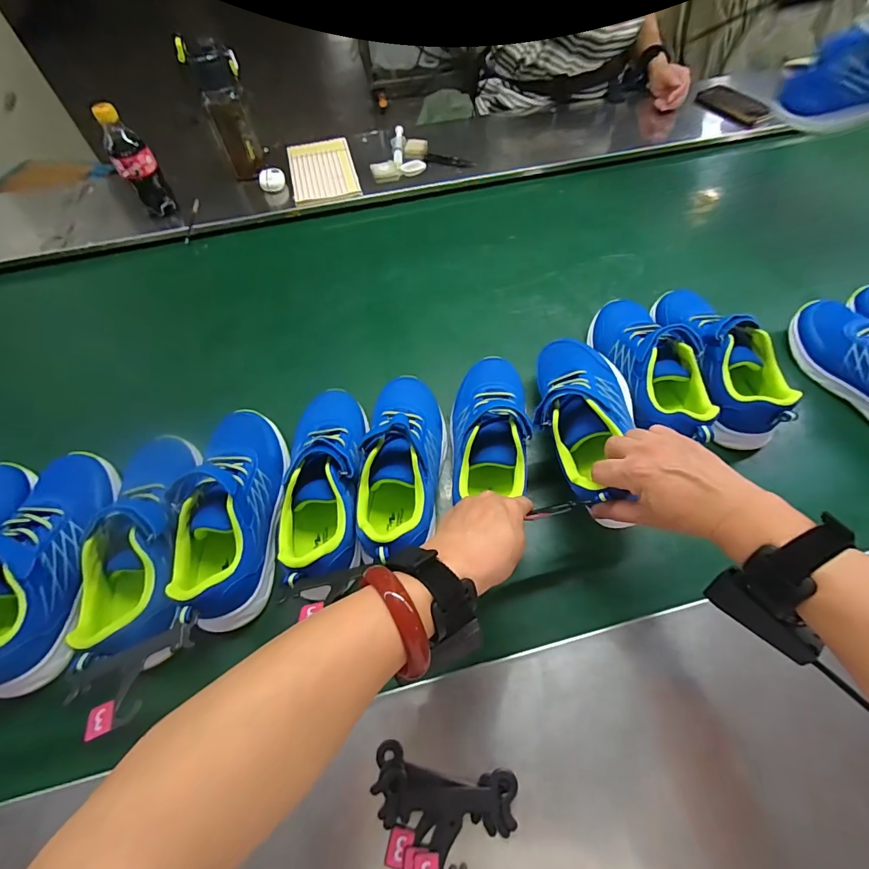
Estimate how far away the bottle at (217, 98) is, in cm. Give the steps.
Edges: (182, 34), (255, 179)
Physical span parallel to the image plane ≈ 29.1 cm
Apparent span = √((255 − 182)² + (179 − 34)²) = 162 px
Focal length ≈ 420 px
Distance = focal length × physical span ÷ apparent span = 420 × 29.1 ÷ 162 = 75.4 cm
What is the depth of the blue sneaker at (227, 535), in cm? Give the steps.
Edges: (241, 410), (212, 632)
Physical span parallel to the image plane ≈ 23.7 cm
Apparent span = √((241 − 212)² + (632 − 410)²) = 224 px
Distance = focal length × physical span ÷ apparent span = 420 × 23.7 ÷ 224 = 44.4 cm
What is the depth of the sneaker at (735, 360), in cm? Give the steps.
Edges: (682, 289), (762, 448)
Physical span parallel to the image plane ≈ 22.3 cm
Apparent span = √((762 − 682)² + (448 − 289)²) = 178 px
Distance = focal length × physical span ÷ apparent span = 420 × 22.3 ÷ 178 = 52.6 cm
